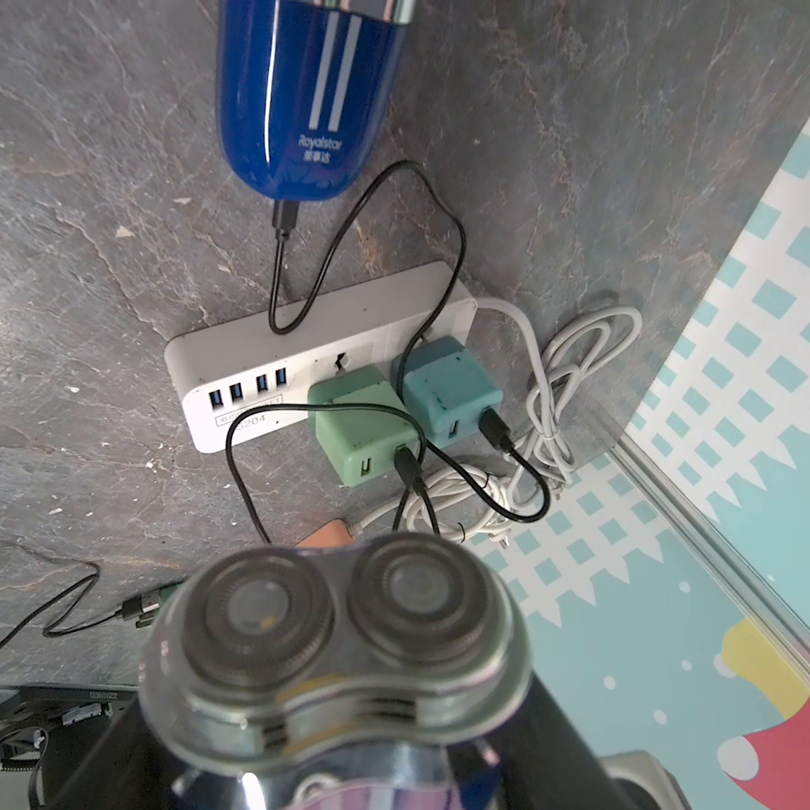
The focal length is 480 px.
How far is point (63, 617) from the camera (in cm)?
34.4
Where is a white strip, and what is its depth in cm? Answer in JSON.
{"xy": [352, 33], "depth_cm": 13.0}
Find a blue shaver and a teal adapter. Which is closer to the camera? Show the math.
Blue shaver: at (310, 57), depth: about 13.0 cm
Teal adapter: at (452, 391), depth: about 23.5 cm
Compare the depths: 13.0 < 23.5
Closer: blue shaver
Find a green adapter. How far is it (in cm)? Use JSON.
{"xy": [362, 438], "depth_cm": 21.8}
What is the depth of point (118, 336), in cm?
20.4
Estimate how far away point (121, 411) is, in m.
0.233
